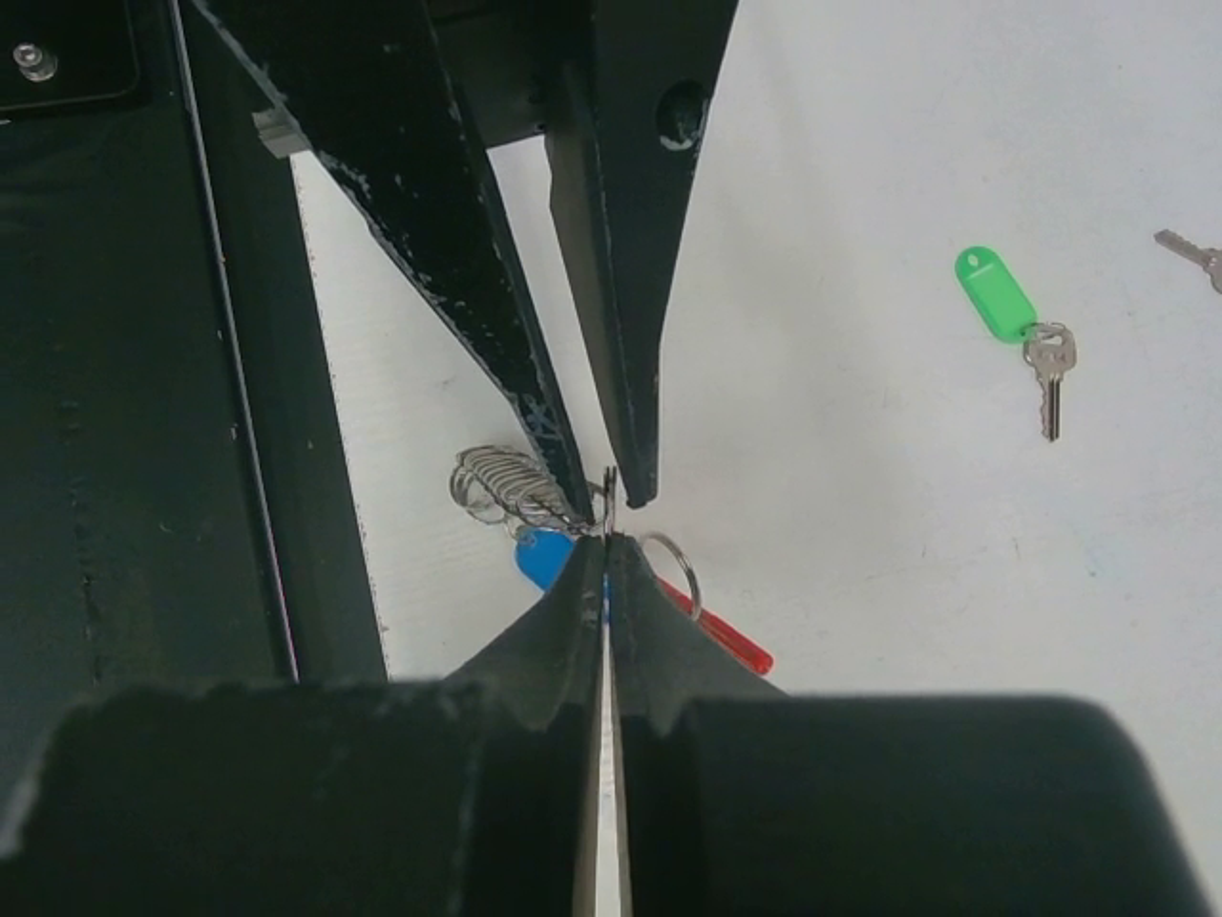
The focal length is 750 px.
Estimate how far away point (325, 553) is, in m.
0.287
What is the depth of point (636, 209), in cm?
11.0
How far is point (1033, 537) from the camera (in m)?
0.322
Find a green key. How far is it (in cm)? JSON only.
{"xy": [982, 272], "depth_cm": 33.3}
